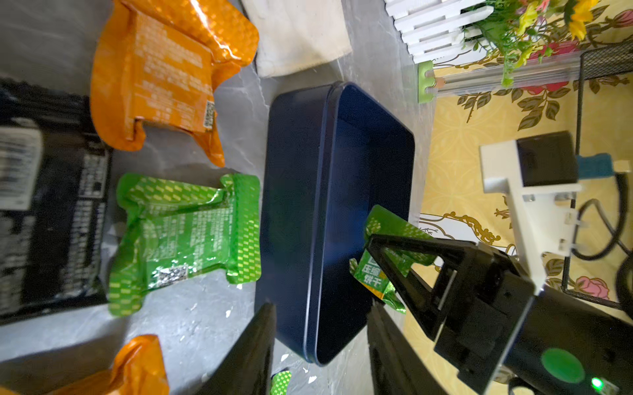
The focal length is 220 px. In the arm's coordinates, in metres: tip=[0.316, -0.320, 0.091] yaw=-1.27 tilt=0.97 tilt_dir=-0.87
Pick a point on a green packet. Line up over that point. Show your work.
Green packet: pixel (192, 233)
Going straight down, the gripper lands at: (228, 269)
Error right in the image ≈ -0.019 m
Error up in the image ≈ 0.026 m
Image right, in the arm's axes = (cos(yaw), sin(yaw)) = (cos(-1.27), sin(-1.27)) = (0.296, -0.955)
Image up, in the arm's axes = (-sin(yaw), cos(yaw)) = (0.955, 0.296)
Move = error right × image right + error up × image up = -0.019 × (0.296, -0.955) + 0.026 × (0.955, 0.296) = (0.019, 0.026) m
Target = tip + move = (0.316, -0.320) + (0.019, 0.026) = (0.335, -0.294) m
Distance to move = √(0.019² + 0.026²) = 0.032 m
Lined up before the move (within 0.02 m)? 0.032 ≥ 0.02, so no
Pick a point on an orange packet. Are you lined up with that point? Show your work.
Orange packet: pixel (172, 47)
Going straight down, the gripper lands at: (228, 269)
Error right in the image ≈ -0.022 m
Error up in the image ≈ 0.112 m
Image right, in the arm's axes = (cos(yaw), sin(yaw)) = (cos(-1.27), sin(-1.27)) = (0.296, -0.955)
Image up, in the arm's axes = (-sin(yaw), cos(yaw)) = (0.955, 0.296)
Move = error right × image right + error up × image up = -0.022 × (0.296, -0.955) + 0.112 × (0.955, 0.296) = (0.100, 0.054) m
Target = tip + move = (0.316, -0.320) + (0.100, 0.054) = (0.416, -0.266) m
Distance to move = √(0.100² + 0.054²) = 0.114 m
Lined up (within 0.02 m)? 0.114 ≥ 0.02, so no
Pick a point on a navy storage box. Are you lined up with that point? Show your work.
Navy storage box: pixel (339, 154)
Going straight down, the gripper lands at: (228, 269)
Error right in the image ≈ 0.142 m
Error up in the image ≈ 0.068 m
Image right, in the arm's axes = (cos(yaw), sin(yaw)) = (cos(-1.27), sin(-1.27)) = (0.296, -0.955)
Image up, in the arm's axes = (-sin(yaw), cos(yaw)) = (0.955, 0.296)
Move = error right × image right + error up × image up = 0.142 × (0.296, -0.955) + 0.068 × (0.955, 0.296) = (0.107, -0.115) m
Target = tip + move = (0.316, -0.320) + (0.107, -0.115) = (0.423, -0.435) m
Distance to move = √(0.107² + (-0.115)²) = 0.157 m
Lined up (within 0.02 m)? 0.157 ≥ 0.02, so no
